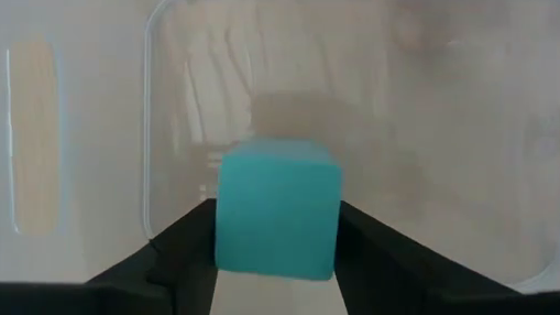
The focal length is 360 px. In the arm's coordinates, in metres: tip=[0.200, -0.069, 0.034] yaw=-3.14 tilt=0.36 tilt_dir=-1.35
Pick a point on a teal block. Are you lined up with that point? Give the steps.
Teal block: pixel (280, 209)
Going straight down, the gripper lands at: (276, 217)
Gap right in the image ≈ 0.001 m
Gap up in the image ≈ 0.006 m
Image right, in the arm's axes = (cos(yaw), sin(yaw)) = (cos(-3.14), sin(-3.14)) = (-1.000, -0.002)
Image up, in the arm's axes = (-sin(yaw), cos(yaw)) = (0.002, -1.000)
Move = gap right × image right + gap up × image up = 0.001 × (-1.000, -0.002) + 0.006 × (0.002, -1.000) = (-0.001, -0.006) m
Target = tip + move = (0.200, -0.069) + (-0.001, -0.006) = (0.199, -0.075) m
Length of the move = √((-0.001)² + (-0.006)²) = 0.006 m
Lined up (within 0.02 m)? 0.006 < 0.02, so yes
